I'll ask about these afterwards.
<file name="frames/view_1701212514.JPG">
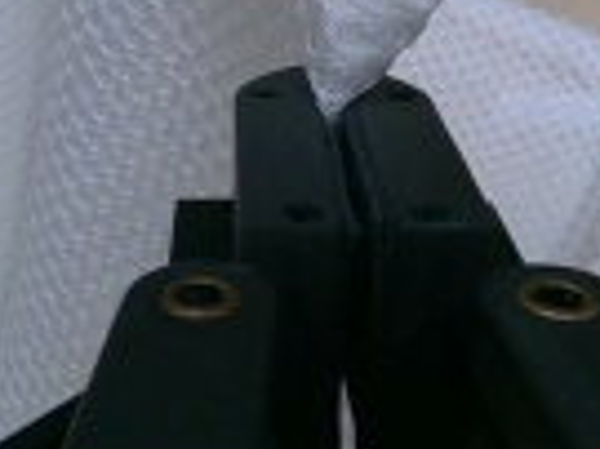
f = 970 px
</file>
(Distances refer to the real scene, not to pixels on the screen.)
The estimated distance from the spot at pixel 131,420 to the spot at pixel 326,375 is 2.7 cm.
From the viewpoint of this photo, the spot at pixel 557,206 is 22.0 cm away.
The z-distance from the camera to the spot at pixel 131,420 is 6.4 cm.
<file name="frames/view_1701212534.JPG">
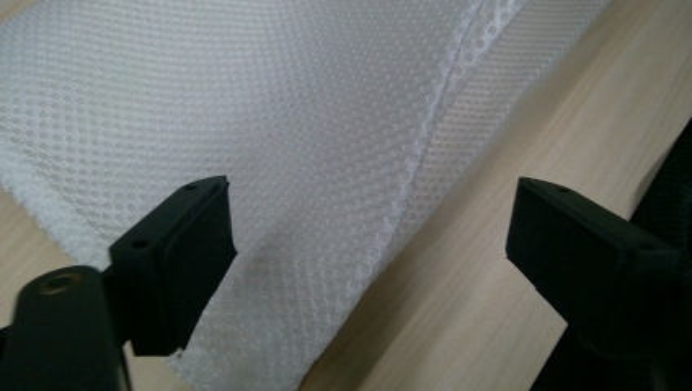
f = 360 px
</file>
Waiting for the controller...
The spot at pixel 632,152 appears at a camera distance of 16.4 cm.
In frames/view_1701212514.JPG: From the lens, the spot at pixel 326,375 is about 8.7 cm away.
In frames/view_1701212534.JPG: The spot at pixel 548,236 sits 8.4 cm from the camera.
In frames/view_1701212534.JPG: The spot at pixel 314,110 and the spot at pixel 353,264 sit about 7.1 cm from each other.
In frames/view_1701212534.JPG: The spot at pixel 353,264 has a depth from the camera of 11.5 cm.
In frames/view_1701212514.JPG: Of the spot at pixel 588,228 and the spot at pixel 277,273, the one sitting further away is the spot at pixel 588,228.
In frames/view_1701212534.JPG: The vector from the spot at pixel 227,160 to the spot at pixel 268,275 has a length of 5.4 cm.
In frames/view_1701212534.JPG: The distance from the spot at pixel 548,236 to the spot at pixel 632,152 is 12.1 cm.
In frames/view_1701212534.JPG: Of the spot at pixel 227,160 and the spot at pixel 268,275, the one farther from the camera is the spot at pixel 227,160.
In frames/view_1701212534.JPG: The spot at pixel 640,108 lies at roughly 17.1 cm from the camera.
